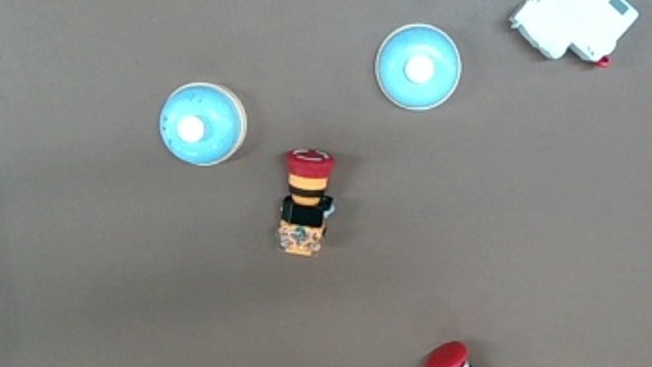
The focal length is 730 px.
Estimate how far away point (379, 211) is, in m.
0.578
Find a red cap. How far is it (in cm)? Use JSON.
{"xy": [306, 160], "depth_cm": 54.2}
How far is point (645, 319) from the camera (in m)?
0.587
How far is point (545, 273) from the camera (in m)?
0.582
